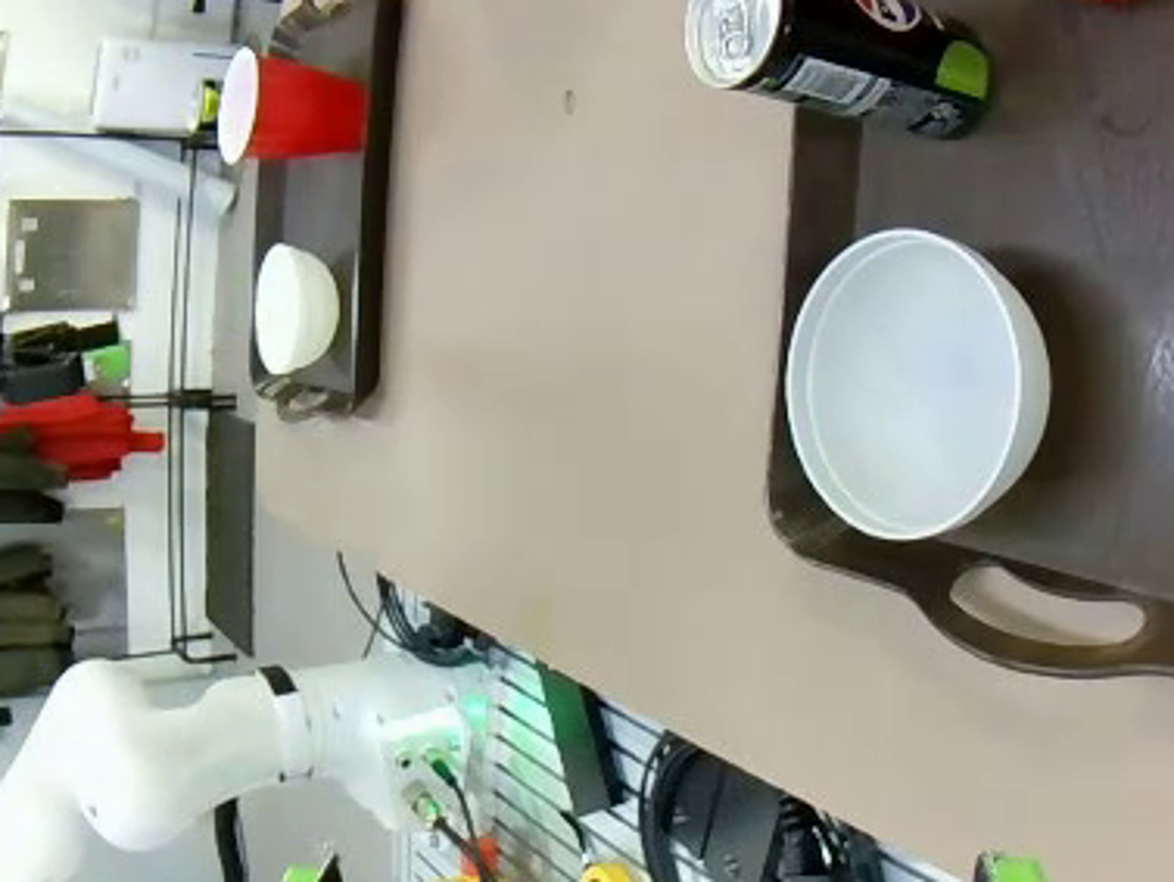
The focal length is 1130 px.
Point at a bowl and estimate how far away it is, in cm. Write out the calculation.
Position in the image: (917, 353)
Edge pixels: (917, 232), (917, 537)
Apparent span = 537 - 232 = 305 px
Actual span ≈ 11.6 cm
Depth = focal length × actual span / apparent span = 1130 × 11.6 / 305 = 43.0 cm
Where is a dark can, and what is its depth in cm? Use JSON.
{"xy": [776, 26], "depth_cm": 35.5}
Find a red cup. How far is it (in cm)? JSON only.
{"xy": [288, 110], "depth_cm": 81.4}
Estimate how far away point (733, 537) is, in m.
0.57
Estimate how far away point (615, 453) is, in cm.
64.6
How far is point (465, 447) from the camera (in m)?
0.79
